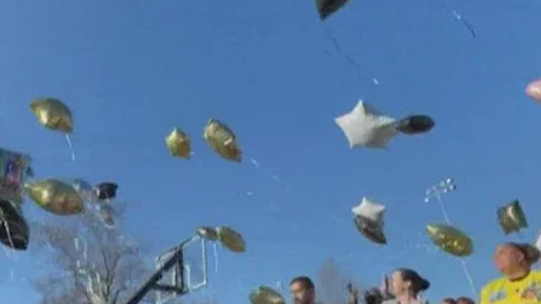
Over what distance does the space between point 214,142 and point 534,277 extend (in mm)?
3538

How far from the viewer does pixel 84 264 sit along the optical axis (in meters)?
12.4

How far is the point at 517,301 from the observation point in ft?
14.5

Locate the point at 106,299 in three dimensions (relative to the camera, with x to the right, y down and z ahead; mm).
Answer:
(-2672, 2399, 11193)

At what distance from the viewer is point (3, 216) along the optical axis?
5010 mm

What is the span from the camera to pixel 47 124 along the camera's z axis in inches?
266

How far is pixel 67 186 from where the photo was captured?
6.62m

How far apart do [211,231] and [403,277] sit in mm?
3571

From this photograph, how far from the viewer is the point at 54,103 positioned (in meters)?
6.79

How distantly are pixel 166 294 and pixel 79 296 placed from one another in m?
9.07

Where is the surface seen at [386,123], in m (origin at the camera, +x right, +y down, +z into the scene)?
(1.04, -0.26, 6.61)

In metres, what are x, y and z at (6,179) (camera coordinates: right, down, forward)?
(-2.24, 0.23, 5.76)

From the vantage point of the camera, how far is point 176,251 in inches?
453

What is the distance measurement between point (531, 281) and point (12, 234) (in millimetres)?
3561

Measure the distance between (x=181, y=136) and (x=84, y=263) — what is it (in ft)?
19.7

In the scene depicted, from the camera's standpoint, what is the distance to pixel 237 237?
8.19 meters

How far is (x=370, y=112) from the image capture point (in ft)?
22.3
